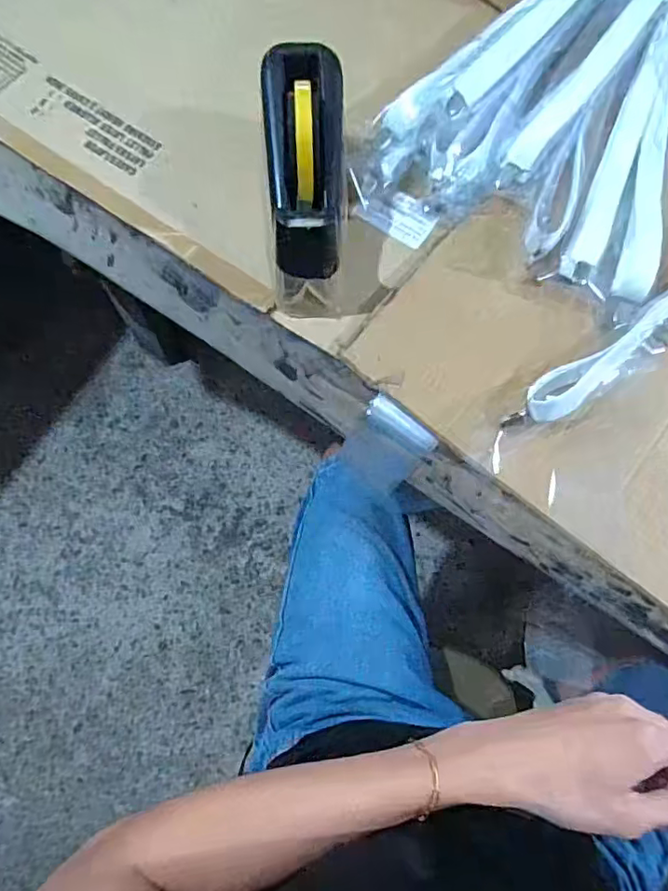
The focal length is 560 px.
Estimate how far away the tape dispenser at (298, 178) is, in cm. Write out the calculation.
Endpoints: (299, 43), (305, 313)
Actual size: about 23.9 cm
Size in pixels = sqrt((305 - 299)^2 + (313 - 43)^2) = 270 px
Distance = focal length * actual size / size in pixels = 560 * 23.9 / 270 = 49.6 cm
